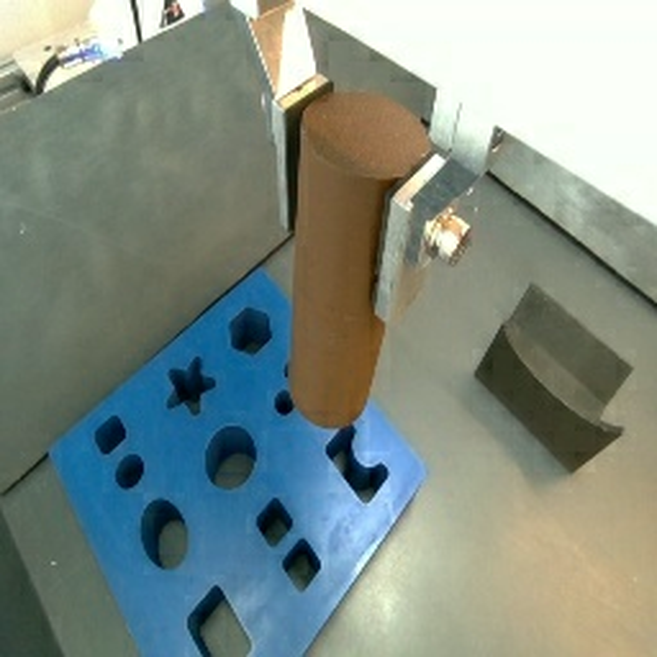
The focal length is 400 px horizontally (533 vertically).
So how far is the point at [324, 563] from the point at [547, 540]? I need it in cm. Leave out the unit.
22.2
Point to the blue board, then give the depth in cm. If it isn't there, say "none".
[155, 488], 32.8 cm
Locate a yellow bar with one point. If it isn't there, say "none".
none
